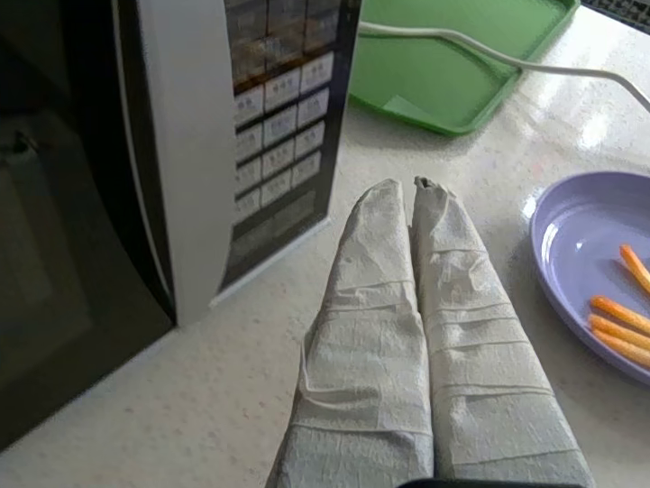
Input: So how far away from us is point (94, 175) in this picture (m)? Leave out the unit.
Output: 0.220
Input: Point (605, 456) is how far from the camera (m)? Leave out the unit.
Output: 0.323
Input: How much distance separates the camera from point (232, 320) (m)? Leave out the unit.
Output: 0.346
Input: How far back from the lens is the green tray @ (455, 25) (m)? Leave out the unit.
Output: 0.611
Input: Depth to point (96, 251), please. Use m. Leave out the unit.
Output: 0.247
